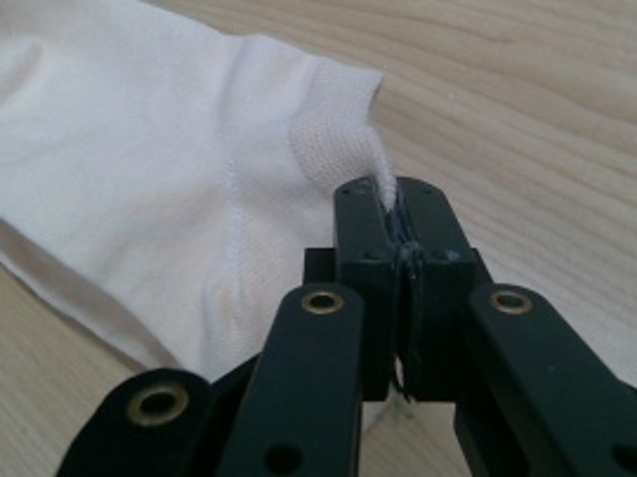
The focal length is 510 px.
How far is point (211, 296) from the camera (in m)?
0.138
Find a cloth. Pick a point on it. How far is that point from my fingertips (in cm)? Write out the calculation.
Where the fingertips would meet: at (383, 232), depth ≈ 11.2 cm
Cloth: at (147, 140), depth ≈ 16.6 cm
Ahead = object depth - fingertip depth = 16.6 - 11.2 = 5.4 cm
Right of the fingertips ≈ -7.2 cm
Down from the fingertips ≈ -2.6 cm
Total distance = √(ahead² + right² + down²) = √(5.4² + (-7.2)² + (-2.6)²) = 9.4 cm
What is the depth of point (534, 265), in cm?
15.2
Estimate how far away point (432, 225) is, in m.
0.086
